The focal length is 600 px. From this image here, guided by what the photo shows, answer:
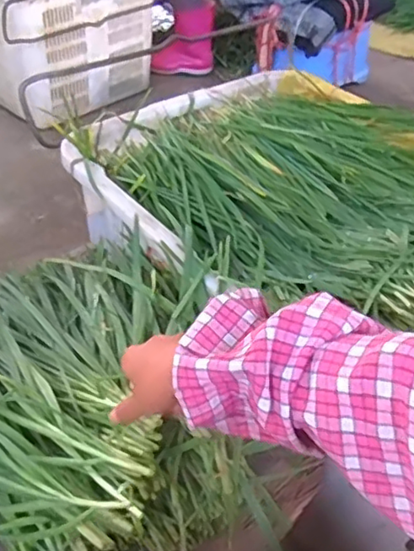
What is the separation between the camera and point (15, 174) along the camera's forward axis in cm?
148.5

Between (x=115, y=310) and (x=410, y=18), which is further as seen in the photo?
(x=410, y=18)

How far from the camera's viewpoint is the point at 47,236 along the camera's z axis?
1.235 meters

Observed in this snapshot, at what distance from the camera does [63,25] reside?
1.469m

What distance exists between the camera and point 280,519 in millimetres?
610

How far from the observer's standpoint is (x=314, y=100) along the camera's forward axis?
3.275 feet

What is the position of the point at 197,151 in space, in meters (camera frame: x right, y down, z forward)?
(-0.014, -0.177, 0.875)

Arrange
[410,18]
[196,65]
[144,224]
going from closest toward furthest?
[144,224] < [196,65] < [410,18]

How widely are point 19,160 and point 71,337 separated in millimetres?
1071

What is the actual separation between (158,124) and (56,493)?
25.23 inches

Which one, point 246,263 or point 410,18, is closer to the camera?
point 246,263

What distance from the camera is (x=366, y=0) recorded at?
1688 mm

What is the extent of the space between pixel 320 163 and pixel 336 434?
25.31 inches

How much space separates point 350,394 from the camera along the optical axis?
0.279 metres

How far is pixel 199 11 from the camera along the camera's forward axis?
1.794m

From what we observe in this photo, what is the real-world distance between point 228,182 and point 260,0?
1037 mm

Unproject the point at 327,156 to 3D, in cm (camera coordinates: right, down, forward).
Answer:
(17.1, -17.0, 89.0)

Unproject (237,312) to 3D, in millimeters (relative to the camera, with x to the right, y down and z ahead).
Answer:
(17, 21, 344)

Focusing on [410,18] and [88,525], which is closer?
[88,525]

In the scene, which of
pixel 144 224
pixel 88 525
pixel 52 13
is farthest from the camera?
pixel 52 13

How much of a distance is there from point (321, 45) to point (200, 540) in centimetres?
144.4

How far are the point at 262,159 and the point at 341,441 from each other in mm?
642

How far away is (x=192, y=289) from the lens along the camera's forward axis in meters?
0.637
